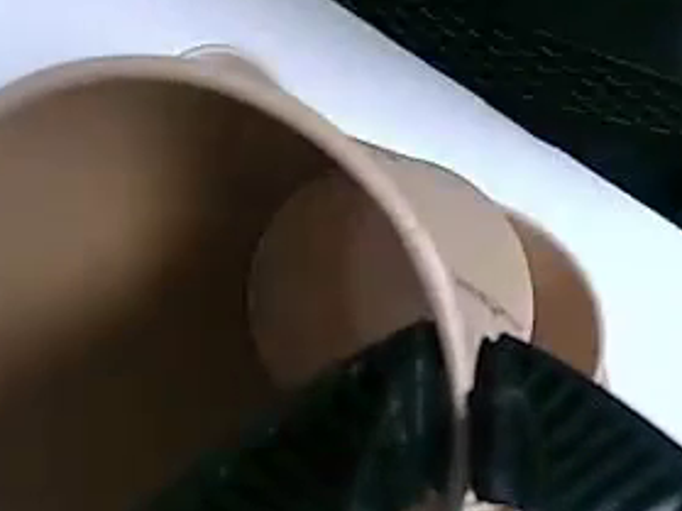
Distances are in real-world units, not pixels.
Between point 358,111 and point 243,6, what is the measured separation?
7.8 centimetres

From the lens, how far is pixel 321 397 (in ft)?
0.403

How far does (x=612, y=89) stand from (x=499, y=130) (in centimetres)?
22.0

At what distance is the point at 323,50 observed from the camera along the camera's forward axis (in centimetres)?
53.9

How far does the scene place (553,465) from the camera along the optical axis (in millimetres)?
109

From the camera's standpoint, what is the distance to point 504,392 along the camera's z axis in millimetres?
124

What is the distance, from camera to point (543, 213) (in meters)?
0.513

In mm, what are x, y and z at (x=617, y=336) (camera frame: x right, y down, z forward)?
(122, 36, 484)

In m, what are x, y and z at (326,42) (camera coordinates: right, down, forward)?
(-0.007, -0.103, 0.541)

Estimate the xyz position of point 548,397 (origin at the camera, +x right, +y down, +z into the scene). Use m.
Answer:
(0.023, 0.016, 0.121)

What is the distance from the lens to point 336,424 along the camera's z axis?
0.387 ft

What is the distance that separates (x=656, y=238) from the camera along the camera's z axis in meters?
0.521

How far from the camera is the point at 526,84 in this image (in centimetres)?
71.5

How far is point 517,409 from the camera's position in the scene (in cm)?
12.1
